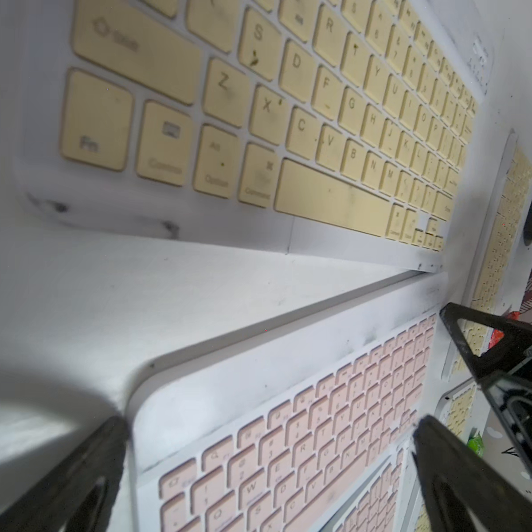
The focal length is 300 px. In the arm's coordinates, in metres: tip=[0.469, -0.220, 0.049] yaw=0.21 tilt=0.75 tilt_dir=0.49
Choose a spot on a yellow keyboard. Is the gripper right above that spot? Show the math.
Yellow keyboard: pixel (298, 107)
Spot straight below the gripper: (219, 382)
Offset right in the image ~ 0.036 m
Offset up in the image ~ 0.095 m
Image right, in the arm's axes = (cos(yaw), sin(yaw)) = (cos(0.21), sin(0.21)) = (0.978, 0.208)
Image up, in the arm's axes = (-sin(yaw), cos(yaw)) = (-0.208, 0.978)
Move = offset right * image right + offset up * image up = 0.036 * (0.978, 0.208) + 0.095 * (-0.208, 0.978) = (0.015, 0.100) m
New position = tip + move = (0.469, -0.220) + (0.015, 0.100) = (0.484, -0.120) m
Length of the move = sqrt(0.015**2 + 0.100**2) = 0.101 m
Lined up (within 0.02 m)? 0.101 >= 0.02, so no
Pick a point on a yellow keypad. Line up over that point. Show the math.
Yellow keypad: pixel (97, 102)
Spot straight below the gripper: (219, 382)
Offset right in the image ~ -0.029 m
Offset up in the image ~ 0.089 m
Image right, in the arm's axes = (cos(yaw), sin(yaw)) = (cos(0.21), sin(0.21)) = (0.978, 0.208)
Image up, in the arm's axes = (-sin(yaw), cos(yaw)) = (-0.208, 0.978)
Move = offset right * image right + offset up * image up = -0.029 * (0.978, 0.208) + 0.089 * (-0.208, 0.978) = (-0.047, 0.081) m
New position = tip + move = (0.469, -0.220) + (-0.047, 0.081) = (0.422, -0.139) m
Length of the move = sqrt((-0.047)**2 + 0.081**2) = 0.094 m
Already lined up (within 0.02 m)? 0.094 >= 0.02, so no
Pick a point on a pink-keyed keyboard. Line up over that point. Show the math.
Pink-keyed keyboard: pixel (271, 477)
Spot straight below the gripper: (219, 382)
Offset right in the image ~ 0.028 m
Offset up in the image ~ -0.067 m
Image right, in the arm's axes = (cos(yaw), sin(yaw)) = (cos(0.21), sin(0.21)) = (0.978, 0.208)
Image up, in the arm's axes = (-sin(yaw), cos(yaw)) = (-0.208, 0.978)
Move = offset right * image right + offset up * image up = 0.028 * (0.978, 0.208) + (-0.067) * (-0.208, 0.978) = (0.041, -0.060) m
New position = tip + move = (0.469, -0.220) + (0.041, -0.060) = (0.510, -0.280) m
Length of the move = sqrt(0.041**2 + (-0.060)**2) = 0.073 m
Already lined up (within 0.02 m)? 0.073 >= 0.02, so no
